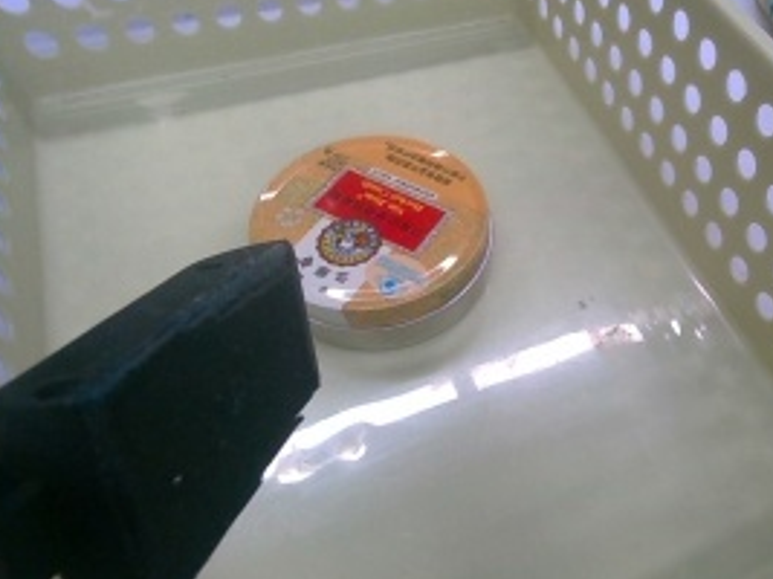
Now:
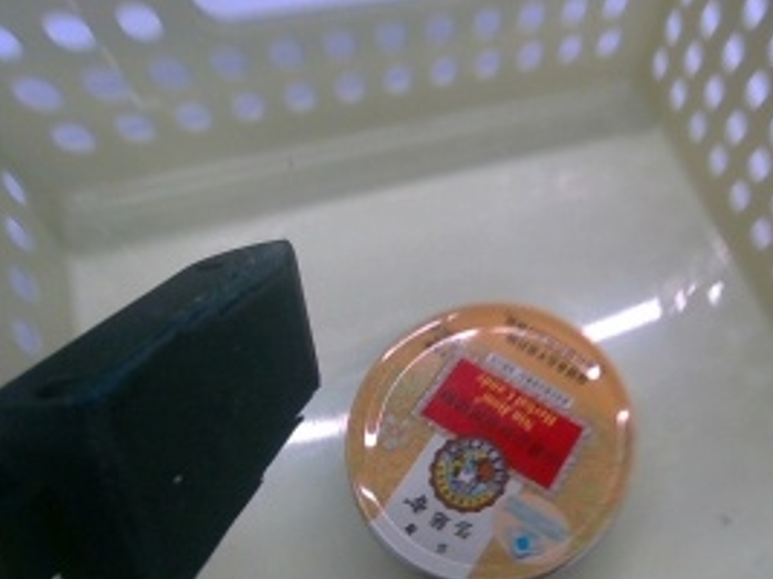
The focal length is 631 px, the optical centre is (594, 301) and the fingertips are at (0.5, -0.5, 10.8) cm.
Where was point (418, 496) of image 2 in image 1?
[306, 256]
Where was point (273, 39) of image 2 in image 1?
out of view
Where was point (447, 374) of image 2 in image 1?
[335, 181]
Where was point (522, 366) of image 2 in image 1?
[398, 175]
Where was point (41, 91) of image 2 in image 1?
out of view
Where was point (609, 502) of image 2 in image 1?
[461, 258]
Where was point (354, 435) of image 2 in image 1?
[257, 219]
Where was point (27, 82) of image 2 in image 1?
out of view
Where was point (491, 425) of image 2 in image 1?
[369, 212]
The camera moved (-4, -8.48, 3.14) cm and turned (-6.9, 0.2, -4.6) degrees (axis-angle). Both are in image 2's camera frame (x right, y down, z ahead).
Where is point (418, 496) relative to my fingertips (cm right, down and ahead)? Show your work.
Match in image 1: (306, 256)
Lens distortion: small
Corrected for the turn = (306, 256) rotated by (6.9, -0.2, 4.6) degrees = (306, 155)
Parallax in y = 155 - 496 = -341 px
Pixels from centre = 155 - 301 = -146 px
Depth = (focal length * move down - pixels from centre * move ahead) / parallax = (631 * (-8.48) - (-146) * 3.14) / (-341) = (-5350.88 - (-458.44)) / (-341) = -4892.44 / (-341) = 14.3 cm
Right of the camera = (x - centre x) * depth / focal length = (418 - 594) * 14.3 / 631 = -4.0 cm
Down from the camera = (y - centre y) * depth / focal length = (496 - 301) * 14.3 / 631 = 4.4 cm
From the fingertips = (right, down, depth) - fingertips = (-4.0, 4.4, 14.3) - (0.5, -0.5, 10.8) = (-4.5, 4.9, 3.5) cm
Would closing now pinch that exact spot? no
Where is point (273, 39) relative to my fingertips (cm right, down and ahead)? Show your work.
Match in image 1: out of view, so can't triangulate
Depth: about 17.2 cm
Right of the camera = (x - centre x) * depth / focal length = (273 - 594) * 17.2 / 631 = -8.7 cm
Down from the camera = (y - centre y) * depth / focal length = (39 - 301) * 17.2 / 631 = -7.1 cm
From the fingertips = (right, down, depth) - fingertips = (-8.7, -7.1, 17.2) - (0.5, -0.5, 10.8) = (-9.2, -6.6, 6.4) cm
Would closing now pinch that exact spot? no
